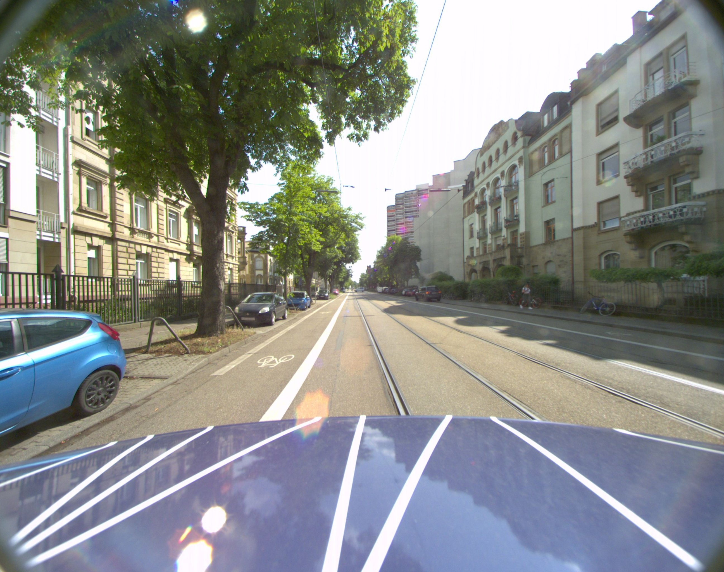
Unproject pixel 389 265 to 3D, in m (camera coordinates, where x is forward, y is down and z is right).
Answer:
(58.97, -5.50, 5.99)

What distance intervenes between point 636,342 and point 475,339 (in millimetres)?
4456

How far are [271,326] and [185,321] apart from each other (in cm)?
497

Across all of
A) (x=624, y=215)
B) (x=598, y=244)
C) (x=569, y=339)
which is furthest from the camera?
(x=598, y=244)

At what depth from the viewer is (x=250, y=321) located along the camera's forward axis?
1059cm

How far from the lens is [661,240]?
14.2 meters

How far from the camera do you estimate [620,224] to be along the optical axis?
16717 mm

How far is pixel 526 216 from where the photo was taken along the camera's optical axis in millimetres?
25007

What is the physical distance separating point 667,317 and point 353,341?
11963 mm

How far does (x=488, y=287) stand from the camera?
21566 mm

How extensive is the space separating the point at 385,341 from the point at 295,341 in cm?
300

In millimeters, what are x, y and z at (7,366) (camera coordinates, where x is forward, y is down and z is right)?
(2617, 797, -3667)

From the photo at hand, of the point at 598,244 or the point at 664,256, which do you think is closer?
the point at 664,256

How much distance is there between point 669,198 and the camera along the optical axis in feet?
45.6

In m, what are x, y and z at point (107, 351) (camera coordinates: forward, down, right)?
(3.75, 0.92, -3.77)

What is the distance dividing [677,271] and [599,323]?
5.27 m

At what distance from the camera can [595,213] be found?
60.6 ft

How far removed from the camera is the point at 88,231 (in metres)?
13.7

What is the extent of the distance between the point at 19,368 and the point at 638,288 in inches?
942

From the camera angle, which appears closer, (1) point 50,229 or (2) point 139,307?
(2) point 139,307

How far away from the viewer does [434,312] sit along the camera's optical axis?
1607 centimetres

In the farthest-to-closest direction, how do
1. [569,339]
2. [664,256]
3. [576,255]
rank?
[576,255] → [664,256] → [569,339]

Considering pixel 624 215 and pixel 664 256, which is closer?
pixel 664 256
